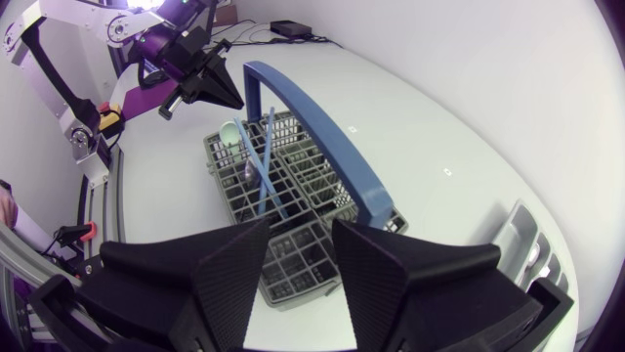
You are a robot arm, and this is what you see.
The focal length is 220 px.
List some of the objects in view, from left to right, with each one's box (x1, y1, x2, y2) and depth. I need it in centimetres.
- brown cardboard box: [213, 5, 238, 27], 172.6 cm
- blue plastic utensil: [234, 117, 288, 219], 22.4 cm
- metal spoon: [244, 157, 260, 190], 22.8 cm

